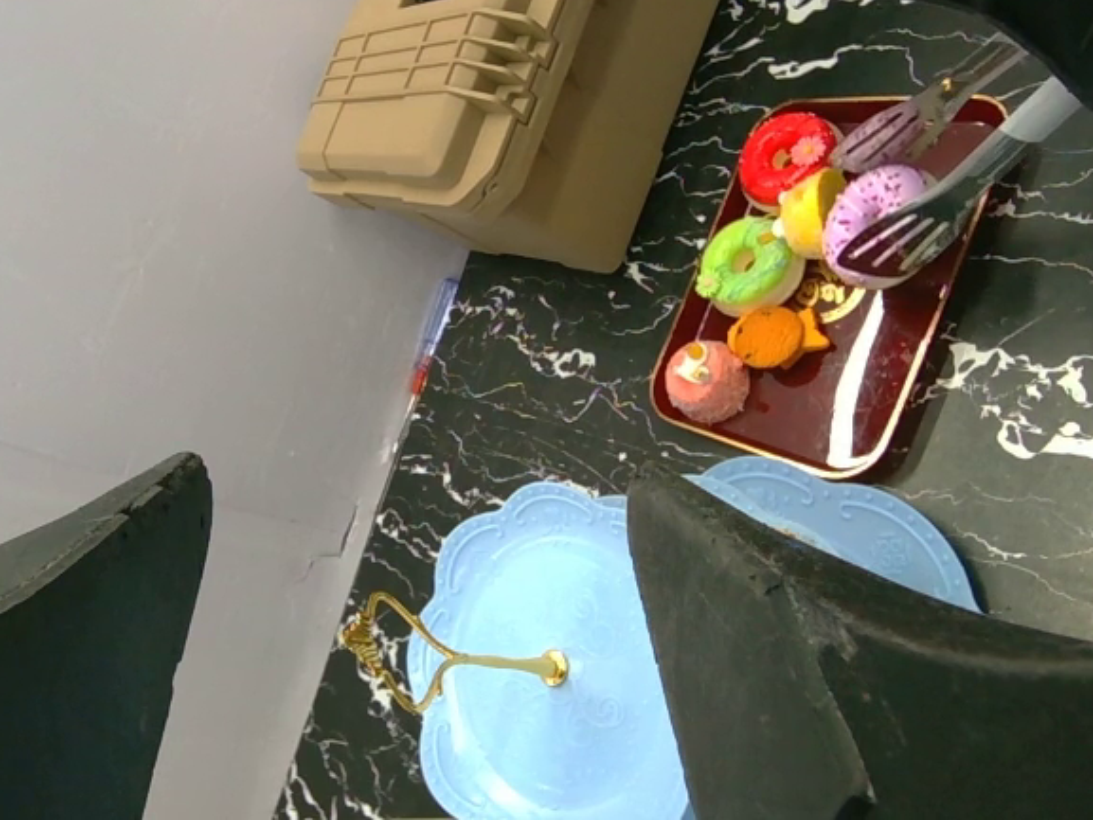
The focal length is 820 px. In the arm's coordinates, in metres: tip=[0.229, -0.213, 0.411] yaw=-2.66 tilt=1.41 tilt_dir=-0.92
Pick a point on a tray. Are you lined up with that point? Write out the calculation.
Tray: at (824, 408)
Going straight down, the gripper lands at: (1006, 662)
Gap right in the image ≈ -0.056 m
Gap up in the image ≈ 0.154 m
Image right, in the arm's axes = (cos(yaw), sin(yaw)) = (cos(-2.66), sin(-2.66)) = (-0.886, -0.463)
Image up, in the arm's axes = (-sin(yaw), cos(yaw)) = (0.463, -0.886)
Move = gap right × image right + gap up × image up = -0.056 × (-0.886, -0.463) + 0.154 × (0.463, -0.886) = (0.121, -0.111) m
New position = tip + move = (0.229, -0.213) + (0.121, -0.111) = (0.350, -0.324) m
Distance to move = √(0.121² + (-0.111)²) = 0.164 m
Lined up (within 0.02 m)? 0.164 ≥ 0.02, so no
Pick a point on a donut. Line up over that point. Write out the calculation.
Donut: at (752, 269)
Going straight down, the gripper lands at: (1006, 662)
Gap right in the image ≈ -0.071 m
Gap up in the image ≈ 0.247 m
Image right, in the arm's axes = (cos(yaw), sin(yaw)) = (cos(-2.66), sin(-2.66)) = (-0.886, -0.463)
Image up, in the arm's axes = (-sin(yaw), cos(yaw)) = (0.463, -0.886)
Move = gap right × image right + gap up × image up = -0.071 × (-0.886, -0.463) + 0.247 × (0.463, -0.886) = (0.177, -0.186) m
New position = tip + move = (0.229, -0.213) + (0.177, -0.186) = (0.406, -0.399) m
Distance to move = √(0.177² + (-0.186)²) = 0.257 m
Lined up before moving (within 0.02 m)? 0.257 ≥ 0.02, so no
